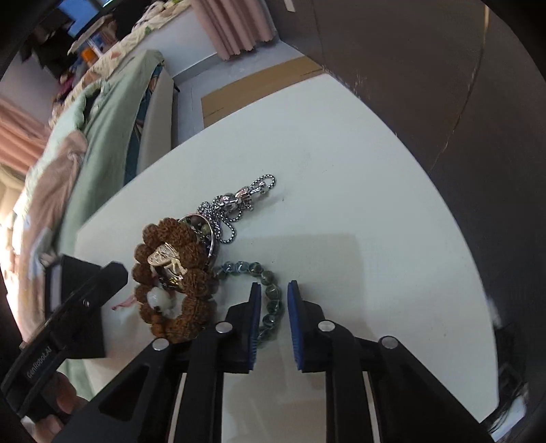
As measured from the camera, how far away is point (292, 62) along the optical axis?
914 millimetres

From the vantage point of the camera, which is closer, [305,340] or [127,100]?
[305,340]

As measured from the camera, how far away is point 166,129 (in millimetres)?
779

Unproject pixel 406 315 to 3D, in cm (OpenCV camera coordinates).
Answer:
(8.1, 5.0, 10.2)

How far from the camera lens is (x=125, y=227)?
19.7 centimetres

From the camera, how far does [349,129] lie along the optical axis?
0.149 metres

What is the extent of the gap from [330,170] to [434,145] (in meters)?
0.554

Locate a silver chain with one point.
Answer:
(235, 201)

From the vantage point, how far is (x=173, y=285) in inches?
5.78

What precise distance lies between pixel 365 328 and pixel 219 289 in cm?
10.1

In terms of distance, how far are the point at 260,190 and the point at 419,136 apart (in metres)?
0.627

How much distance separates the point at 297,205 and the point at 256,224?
0.104 ft

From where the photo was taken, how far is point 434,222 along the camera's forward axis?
110mm

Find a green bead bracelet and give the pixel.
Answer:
(269, 292)

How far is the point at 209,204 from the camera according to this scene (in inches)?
6.42

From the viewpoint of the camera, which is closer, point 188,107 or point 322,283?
point 322,283

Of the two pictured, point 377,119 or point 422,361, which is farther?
point 377,119

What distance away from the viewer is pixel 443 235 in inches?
4.13

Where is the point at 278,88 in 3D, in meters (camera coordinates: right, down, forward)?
(0.030, -0.714, 0.853)
